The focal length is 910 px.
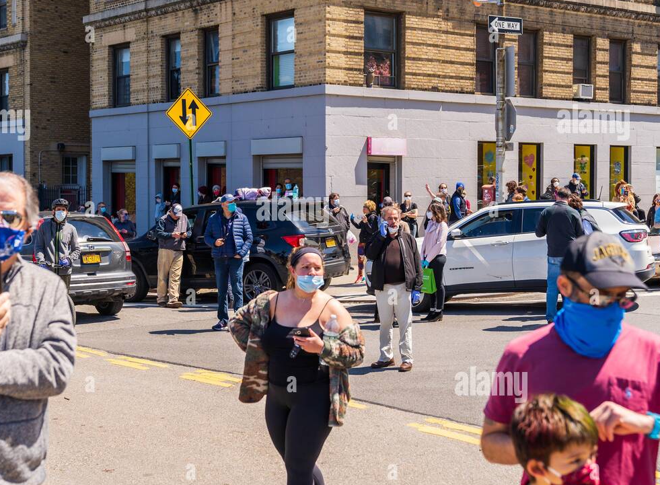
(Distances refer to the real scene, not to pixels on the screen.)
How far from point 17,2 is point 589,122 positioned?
20441mm

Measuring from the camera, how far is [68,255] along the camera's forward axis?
12349mm

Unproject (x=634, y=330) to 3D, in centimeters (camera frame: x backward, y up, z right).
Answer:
(-314, -30, 103)

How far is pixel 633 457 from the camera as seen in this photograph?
9.83ft

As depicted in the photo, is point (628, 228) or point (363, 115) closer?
point (628, 228)

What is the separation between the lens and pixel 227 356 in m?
11.3

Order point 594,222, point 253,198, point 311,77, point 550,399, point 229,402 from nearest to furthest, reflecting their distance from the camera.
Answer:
point 550,399
point 229,402
point 594,222
point 253,198
point 311,77

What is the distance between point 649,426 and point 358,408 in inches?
230

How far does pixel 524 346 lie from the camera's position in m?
3.17

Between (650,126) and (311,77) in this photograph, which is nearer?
(311,77)

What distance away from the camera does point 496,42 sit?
24320 mm

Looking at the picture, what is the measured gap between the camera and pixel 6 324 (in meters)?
2.95

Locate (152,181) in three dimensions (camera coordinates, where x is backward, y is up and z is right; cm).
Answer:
(-2769, 187, -542)

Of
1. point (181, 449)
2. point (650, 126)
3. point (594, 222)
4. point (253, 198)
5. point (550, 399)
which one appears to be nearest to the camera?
point (550, 399)

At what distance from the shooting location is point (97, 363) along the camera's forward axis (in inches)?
431

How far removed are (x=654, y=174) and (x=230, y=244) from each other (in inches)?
759

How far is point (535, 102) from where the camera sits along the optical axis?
25.6 m

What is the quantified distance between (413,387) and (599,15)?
808 inches

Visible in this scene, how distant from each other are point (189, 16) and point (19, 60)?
999 cm

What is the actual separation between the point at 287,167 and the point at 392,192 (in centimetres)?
281

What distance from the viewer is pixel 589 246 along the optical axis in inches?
123

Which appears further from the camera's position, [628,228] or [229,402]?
[628,228]

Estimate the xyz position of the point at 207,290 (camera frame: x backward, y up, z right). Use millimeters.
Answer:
(-19488, -1024, -2624)
